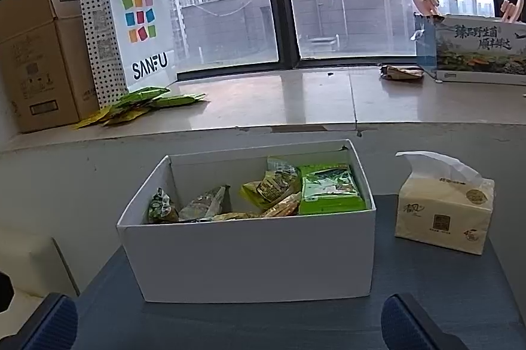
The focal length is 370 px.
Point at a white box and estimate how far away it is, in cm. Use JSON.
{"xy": [303, 256], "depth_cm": 38.5}
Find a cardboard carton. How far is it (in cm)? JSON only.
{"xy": [34, 24], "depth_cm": 77.8}
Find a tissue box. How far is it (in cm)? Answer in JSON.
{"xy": [439, 210], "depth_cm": 42.2}
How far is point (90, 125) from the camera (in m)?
0.84
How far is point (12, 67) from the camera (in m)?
0.85
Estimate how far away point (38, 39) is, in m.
0.80
